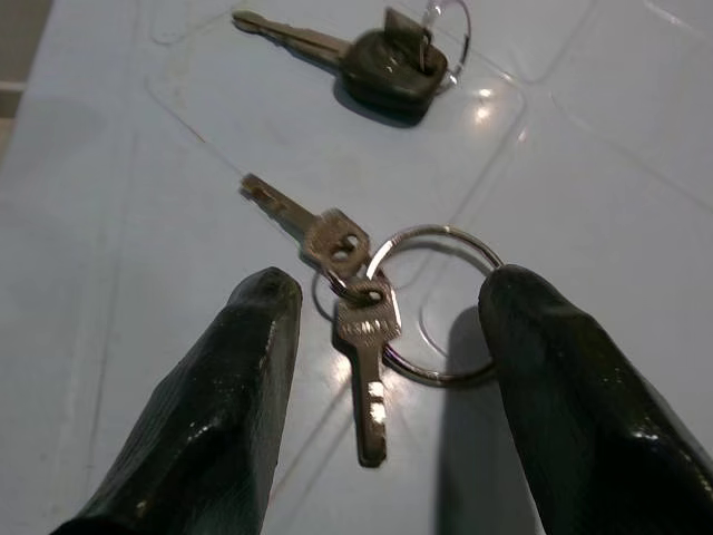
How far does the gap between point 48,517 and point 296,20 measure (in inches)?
6.45

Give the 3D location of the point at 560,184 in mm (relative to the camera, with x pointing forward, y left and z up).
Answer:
(148, -67, 25)

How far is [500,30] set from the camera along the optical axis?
0.19 m

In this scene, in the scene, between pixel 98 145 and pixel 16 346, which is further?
pixel 98 145

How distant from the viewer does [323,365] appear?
0.10m

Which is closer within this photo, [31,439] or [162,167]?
[31,439]

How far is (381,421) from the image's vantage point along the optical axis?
3.87 inches

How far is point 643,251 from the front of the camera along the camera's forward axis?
0.14m

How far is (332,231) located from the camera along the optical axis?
0.12 m

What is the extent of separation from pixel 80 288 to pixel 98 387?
0.081 feet

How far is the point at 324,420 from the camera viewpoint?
9.8cm

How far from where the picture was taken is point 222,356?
6.9 cm

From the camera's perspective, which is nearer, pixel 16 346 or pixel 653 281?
pixel 16 346

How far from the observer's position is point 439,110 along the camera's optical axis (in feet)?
0.51

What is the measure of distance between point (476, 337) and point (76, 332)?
0.09 m

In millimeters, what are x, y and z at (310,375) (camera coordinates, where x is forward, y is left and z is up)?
(103, 10, -26)

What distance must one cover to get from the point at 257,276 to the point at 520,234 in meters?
0.08
